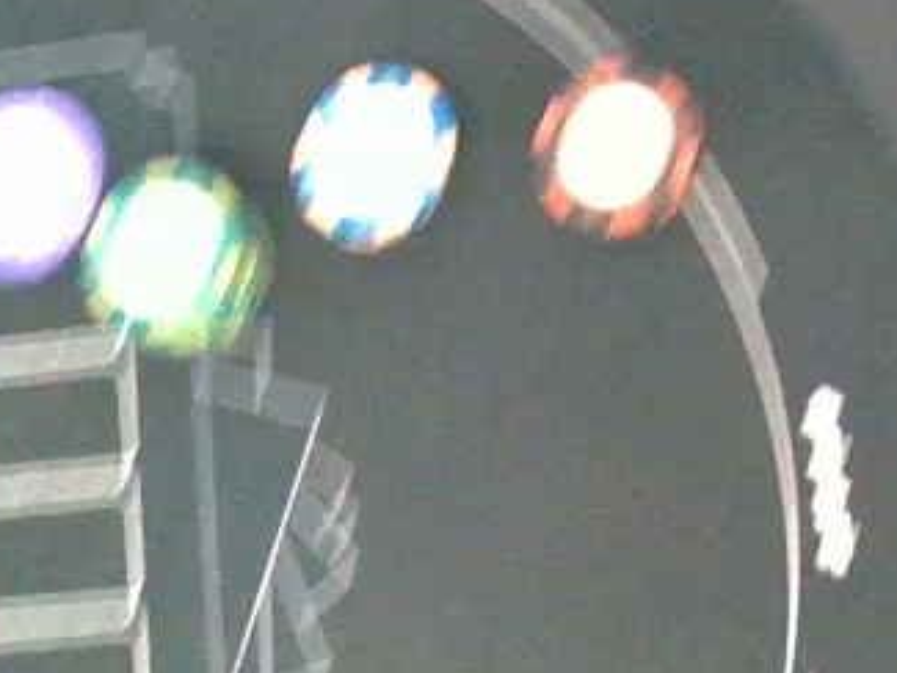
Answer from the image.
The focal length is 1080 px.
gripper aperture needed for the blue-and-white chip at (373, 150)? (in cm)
4.0
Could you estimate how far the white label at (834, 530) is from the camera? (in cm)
26.7
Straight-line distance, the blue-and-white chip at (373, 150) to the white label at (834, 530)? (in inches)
5.9
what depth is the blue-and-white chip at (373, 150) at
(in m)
0.276
